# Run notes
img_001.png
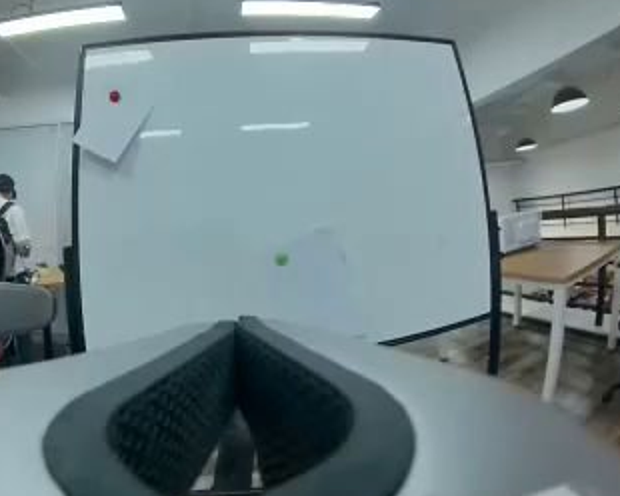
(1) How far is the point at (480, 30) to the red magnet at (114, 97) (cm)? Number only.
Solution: 450.8
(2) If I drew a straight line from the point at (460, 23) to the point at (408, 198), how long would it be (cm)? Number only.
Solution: 408.2
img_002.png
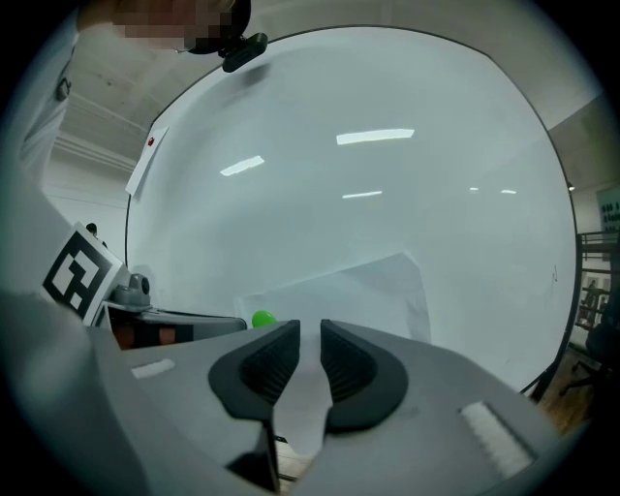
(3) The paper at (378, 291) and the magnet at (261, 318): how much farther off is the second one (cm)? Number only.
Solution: 2.0
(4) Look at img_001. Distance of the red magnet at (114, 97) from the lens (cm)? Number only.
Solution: 57.4
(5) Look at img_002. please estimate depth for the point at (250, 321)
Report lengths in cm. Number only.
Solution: 15.0
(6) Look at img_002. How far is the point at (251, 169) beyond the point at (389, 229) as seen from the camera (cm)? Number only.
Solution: 3.4
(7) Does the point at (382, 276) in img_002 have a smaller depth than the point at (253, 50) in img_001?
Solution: yep
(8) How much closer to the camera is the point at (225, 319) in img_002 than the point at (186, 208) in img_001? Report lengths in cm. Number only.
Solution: 53.1
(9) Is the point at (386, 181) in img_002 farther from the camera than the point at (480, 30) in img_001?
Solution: nope
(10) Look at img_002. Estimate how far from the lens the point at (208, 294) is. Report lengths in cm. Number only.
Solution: 16.9
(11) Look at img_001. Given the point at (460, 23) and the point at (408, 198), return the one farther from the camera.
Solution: point at (460, 23)
